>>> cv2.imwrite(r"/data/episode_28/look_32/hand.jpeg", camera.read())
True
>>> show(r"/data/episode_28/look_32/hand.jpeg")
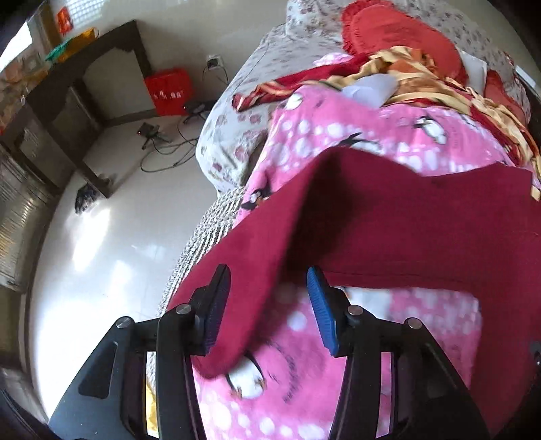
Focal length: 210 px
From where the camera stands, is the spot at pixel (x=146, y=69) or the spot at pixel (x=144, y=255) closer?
The spot at pixel (x=144, y=255).
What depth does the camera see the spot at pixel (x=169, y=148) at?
102.8 centimetres.
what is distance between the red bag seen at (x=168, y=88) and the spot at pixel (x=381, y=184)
134.6 centimetres.
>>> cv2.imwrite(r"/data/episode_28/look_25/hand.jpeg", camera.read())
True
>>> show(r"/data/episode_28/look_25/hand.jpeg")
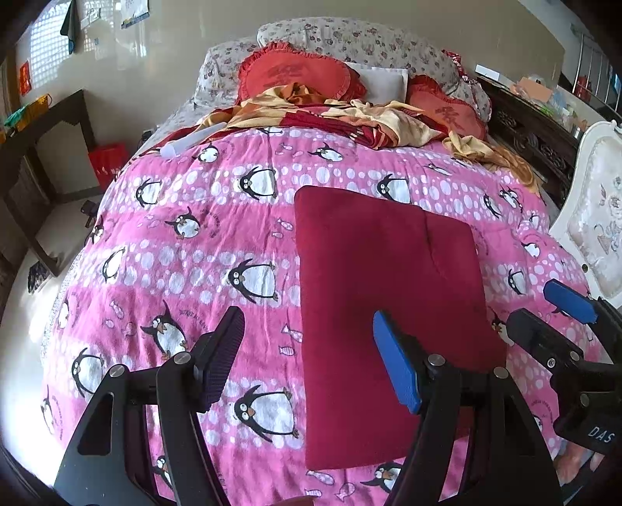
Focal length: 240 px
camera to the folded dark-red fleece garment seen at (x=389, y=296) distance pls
18.1 centimetres.
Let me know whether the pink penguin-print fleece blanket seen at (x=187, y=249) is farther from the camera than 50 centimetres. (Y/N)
N.
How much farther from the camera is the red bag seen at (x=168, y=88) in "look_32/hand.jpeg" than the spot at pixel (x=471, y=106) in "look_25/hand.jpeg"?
28.9 centimetres.
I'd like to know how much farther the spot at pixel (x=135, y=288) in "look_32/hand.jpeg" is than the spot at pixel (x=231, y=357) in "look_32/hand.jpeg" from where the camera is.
57.9 centimetres.
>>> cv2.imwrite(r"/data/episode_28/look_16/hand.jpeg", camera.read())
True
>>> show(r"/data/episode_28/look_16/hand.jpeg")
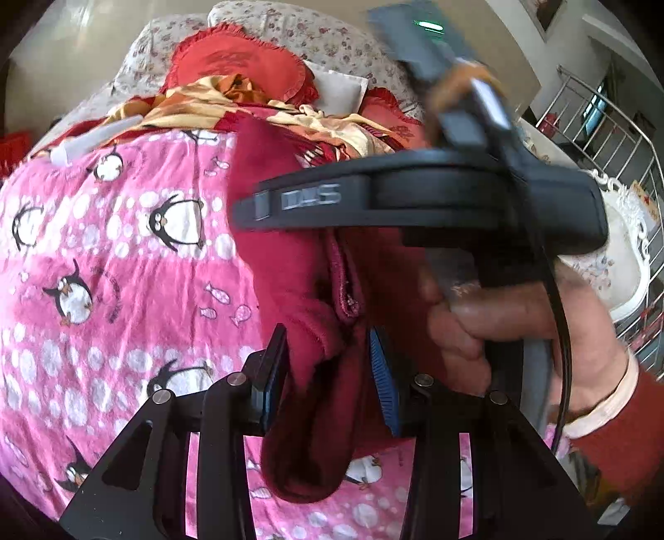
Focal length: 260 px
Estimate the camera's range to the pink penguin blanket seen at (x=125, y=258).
15.7 centimetres.
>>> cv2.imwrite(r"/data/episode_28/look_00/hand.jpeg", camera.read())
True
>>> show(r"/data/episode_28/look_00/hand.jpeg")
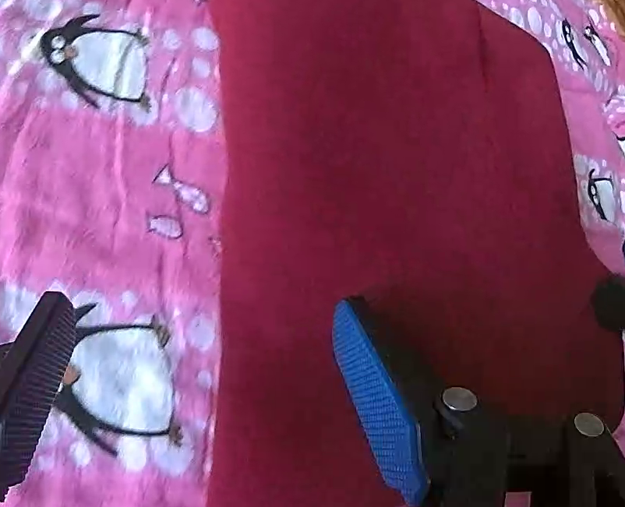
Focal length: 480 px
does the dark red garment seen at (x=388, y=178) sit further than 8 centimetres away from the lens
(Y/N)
Y.
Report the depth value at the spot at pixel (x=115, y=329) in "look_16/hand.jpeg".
12.8 centimetres.
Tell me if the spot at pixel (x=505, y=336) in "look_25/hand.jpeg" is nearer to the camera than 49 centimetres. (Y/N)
Y.
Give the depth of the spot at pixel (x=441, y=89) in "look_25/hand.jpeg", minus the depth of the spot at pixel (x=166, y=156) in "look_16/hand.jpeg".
54.7 centimetres.
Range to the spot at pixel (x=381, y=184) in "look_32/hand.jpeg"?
14.7 centimetres.
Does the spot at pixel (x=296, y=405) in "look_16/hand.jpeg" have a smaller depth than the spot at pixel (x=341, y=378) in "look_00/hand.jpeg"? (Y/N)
Y.
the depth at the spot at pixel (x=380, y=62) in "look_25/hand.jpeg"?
68.1 centimetres.
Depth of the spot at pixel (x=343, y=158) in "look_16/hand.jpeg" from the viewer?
32.5 centimetres.
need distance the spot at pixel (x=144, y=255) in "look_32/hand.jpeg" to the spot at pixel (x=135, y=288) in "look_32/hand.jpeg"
15.1 centimetres.
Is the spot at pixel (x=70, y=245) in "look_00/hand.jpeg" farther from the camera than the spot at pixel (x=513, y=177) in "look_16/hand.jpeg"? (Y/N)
Y.
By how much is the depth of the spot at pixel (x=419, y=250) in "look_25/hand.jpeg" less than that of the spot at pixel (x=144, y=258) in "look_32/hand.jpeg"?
55.0 centimetres.
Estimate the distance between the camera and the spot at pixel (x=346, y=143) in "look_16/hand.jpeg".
33.3 centimetres.
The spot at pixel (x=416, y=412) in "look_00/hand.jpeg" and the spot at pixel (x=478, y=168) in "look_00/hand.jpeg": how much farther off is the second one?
10.5 centimetres.
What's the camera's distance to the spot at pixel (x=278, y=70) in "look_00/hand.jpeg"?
15.4 centimetres.
